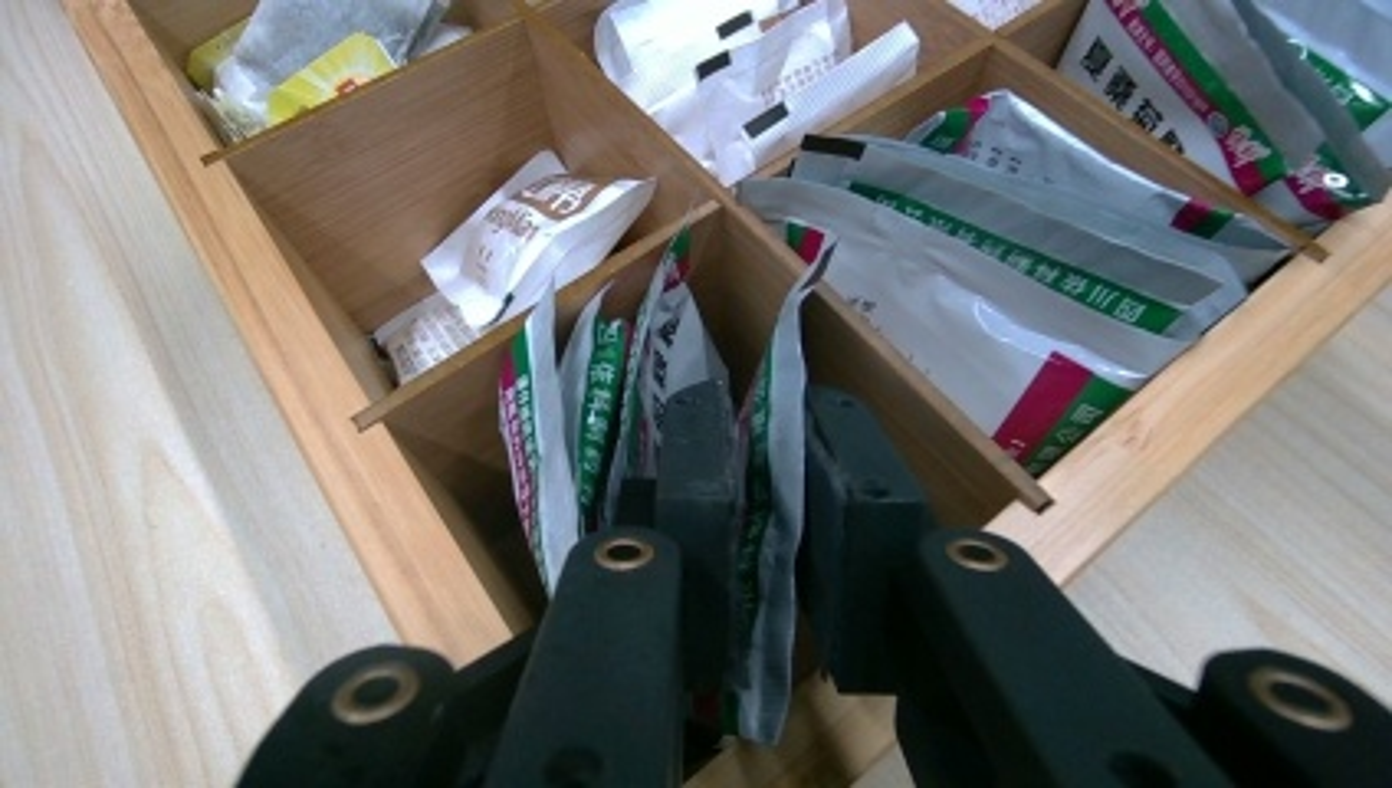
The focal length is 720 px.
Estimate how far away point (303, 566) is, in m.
0.174
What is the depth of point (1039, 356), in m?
0.117
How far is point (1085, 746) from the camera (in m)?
0.046
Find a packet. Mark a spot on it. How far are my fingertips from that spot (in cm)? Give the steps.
Where the fingertips would meet: at (751, 435), depth ≈ 11.2 cm
Packet: at (999, 132), depth ≈ 13.8 cm
Ahead = object depth − fingertip depth = 13.8 − 11.2 = 2.6 cm
Right of the fingertips ≈ 5.1 cm
Down from the fingertips ≈ -5.7 cm
Total distance = √(ahead² + right² + down²) = √(2.6² + 5.1² + (-5.7)²) = 8.1 cm
